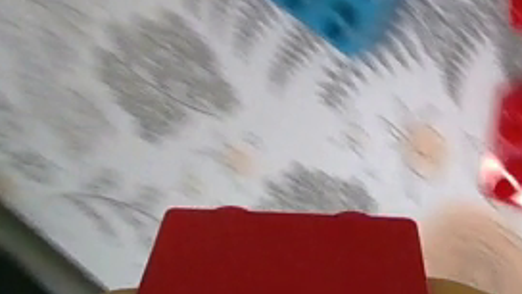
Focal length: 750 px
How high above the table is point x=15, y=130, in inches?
0
